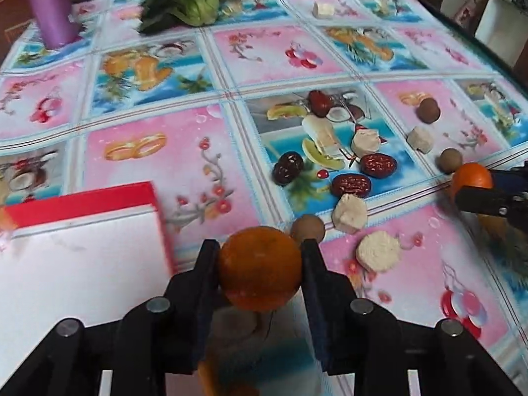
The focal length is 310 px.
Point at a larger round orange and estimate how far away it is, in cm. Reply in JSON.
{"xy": [259, 265], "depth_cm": 9.8}
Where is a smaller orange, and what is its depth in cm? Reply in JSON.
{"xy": [471, 173], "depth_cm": 18.4}
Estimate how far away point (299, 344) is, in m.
0.149
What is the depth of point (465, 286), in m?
0.169
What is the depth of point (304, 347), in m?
0.148
